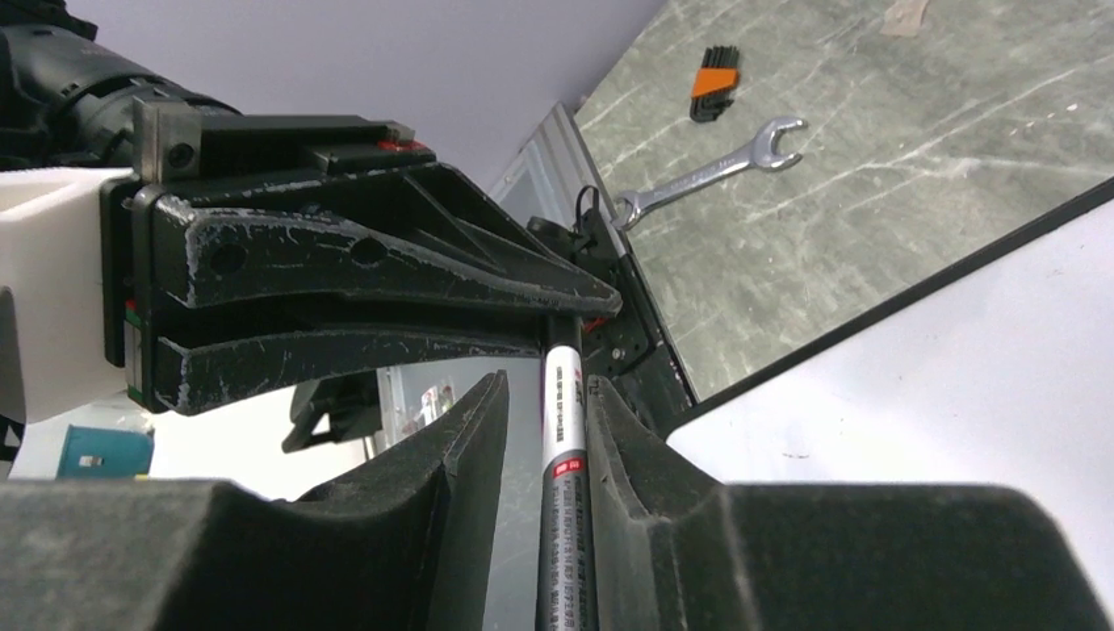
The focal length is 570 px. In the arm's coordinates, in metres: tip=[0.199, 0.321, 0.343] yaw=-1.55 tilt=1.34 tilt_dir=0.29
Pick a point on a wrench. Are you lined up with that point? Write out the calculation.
Wrench: at (759, 157)
Where the gripper would land if lowered vertically: (555, 386)
Error right in the image ~ -0.094 m (measured parallel to the ground, though from here the point appears right of the landing spot)
Error up in the image ~ 0.268 m
Image right, in the arm's axes = (cos(yaw), sin(yaw)) = (cos(-1.55), sin(-1.55)) = (0.021, -1.000)
Image up, in the arm's axes = (-sin(yaw), cos(yaw)) = (1.000, 0.021)
Move = error right * image right + error up * image up = -0.094 * (0.021, -1.000) + 0.268 * (1.000, 0.021) = (0.266, 0.100) m
Goal = tip + move = (0.199, 0.321) + (0.266, 0.100) = (0.465, 0.421) m
Distance to move = sqrt(0.266**2 + 0.100**2) = 0.284 m
Lined up (within 0.02 m)? 0.284 >= 0.02, so no
